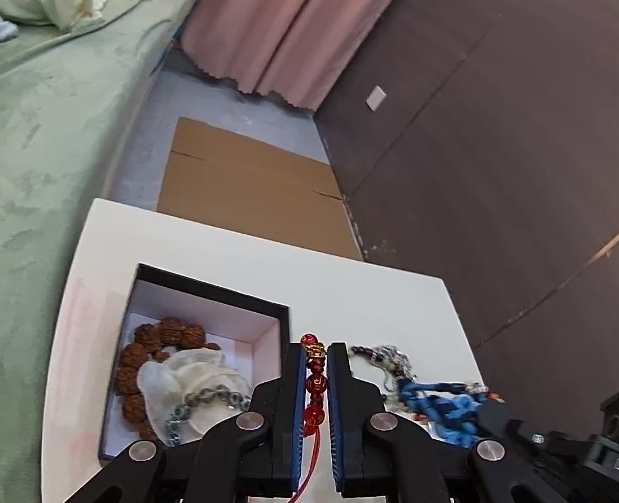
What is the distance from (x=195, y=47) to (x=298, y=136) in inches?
25.81

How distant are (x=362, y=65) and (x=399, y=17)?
0.982 feet

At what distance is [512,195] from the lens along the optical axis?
736mm

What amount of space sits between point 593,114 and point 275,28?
1.239 metres

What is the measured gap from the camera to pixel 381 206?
3.831 ft

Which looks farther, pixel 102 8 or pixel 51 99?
pixel 102 8

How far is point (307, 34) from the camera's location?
4.384 ft

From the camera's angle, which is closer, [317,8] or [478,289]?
[478,289]

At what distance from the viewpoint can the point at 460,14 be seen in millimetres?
948

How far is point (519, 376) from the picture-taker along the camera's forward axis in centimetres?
62.4

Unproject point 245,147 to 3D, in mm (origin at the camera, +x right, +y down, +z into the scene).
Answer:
(-248, -401, 1284)

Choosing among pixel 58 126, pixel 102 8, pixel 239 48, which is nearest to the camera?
pixel 58 126

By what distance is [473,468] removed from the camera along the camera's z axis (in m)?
0.060

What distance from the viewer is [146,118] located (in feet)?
3.630

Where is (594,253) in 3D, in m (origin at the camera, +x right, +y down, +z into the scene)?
(0.581, -0.003, 0.533)

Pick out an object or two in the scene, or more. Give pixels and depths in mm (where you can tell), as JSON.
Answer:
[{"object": "red bead bracelet", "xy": [315, 382]}, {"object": "brown bead bracelet", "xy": [159, 335]}, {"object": "white pouch", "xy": [190, 374], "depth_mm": 196}, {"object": "grey bead bracelet", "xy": [211, 397]}, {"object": "black box", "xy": [210, 287], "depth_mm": 213}]

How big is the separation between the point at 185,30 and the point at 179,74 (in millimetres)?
240

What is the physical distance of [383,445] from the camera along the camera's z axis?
0.071 meters
